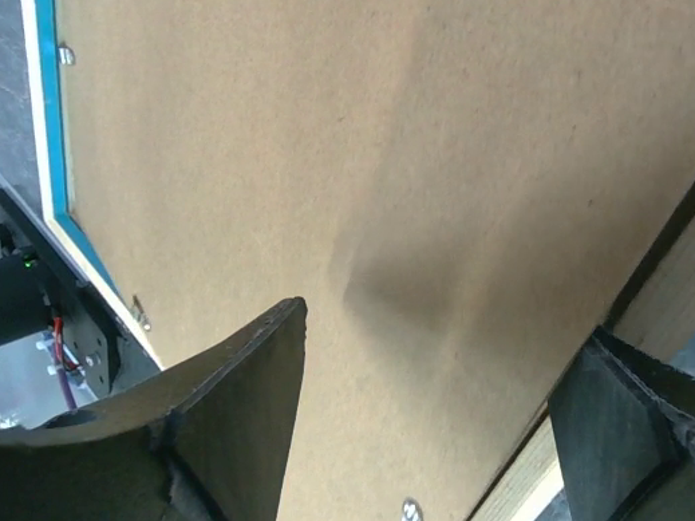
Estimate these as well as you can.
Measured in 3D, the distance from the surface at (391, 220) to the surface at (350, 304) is 3.7 cm.
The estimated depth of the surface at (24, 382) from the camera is 67.0 cm.
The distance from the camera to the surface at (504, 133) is 12.0 cm.
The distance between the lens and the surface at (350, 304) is 18.1 cm.
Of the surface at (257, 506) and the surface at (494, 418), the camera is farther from the surface at (494, 418).
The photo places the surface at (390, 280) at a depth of 16.3 cm.
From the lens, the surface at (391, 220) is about 15.5 cm away.
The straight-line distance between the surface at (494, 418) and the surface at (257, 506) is 6.3 cm.
